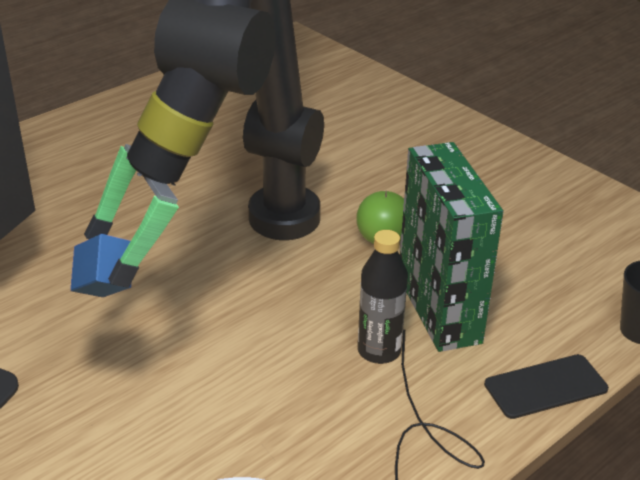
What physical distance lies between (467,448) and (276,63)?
539 millimetres

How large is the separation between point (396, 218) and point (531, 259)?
209mm

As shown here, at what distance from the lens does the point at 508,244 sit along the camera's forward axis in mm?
1487

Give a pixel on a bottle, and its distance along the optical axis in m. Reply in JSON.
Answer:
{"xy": [382, 301], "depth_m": 1.218}

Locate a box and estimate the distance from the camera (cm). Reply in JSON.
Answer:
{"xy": [449, 244], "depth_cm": 119.8}

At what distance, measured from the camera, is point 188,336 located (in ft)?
4.317

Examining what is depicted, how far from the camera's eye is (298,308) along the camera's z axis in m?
1.364

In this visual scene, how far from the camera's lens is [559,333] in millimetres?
1332

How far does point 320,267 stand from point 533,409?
37.9 cm

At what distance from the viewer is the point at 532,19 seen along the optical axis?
433.3cm

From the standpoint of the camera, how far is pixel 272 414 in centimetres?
120.8

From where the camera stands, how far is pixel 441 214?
1.209 meters

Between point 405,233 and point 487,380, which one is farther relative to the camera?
point 405,233

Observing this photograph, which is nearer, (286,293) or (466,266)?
(466,266)

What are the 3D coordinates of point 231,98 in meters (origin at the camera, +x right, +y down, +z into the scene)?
(-0.161, -0.257, 1.827)

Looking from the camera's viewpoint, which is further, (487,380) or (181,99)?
(487,380)

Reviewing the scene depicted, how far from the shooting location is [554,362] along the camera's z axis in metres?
1.276

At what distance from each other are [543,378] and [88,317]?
0.599 m

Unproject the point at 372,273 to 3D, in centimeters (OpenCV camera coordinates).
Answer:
(6.3, 4.0, 120.7)
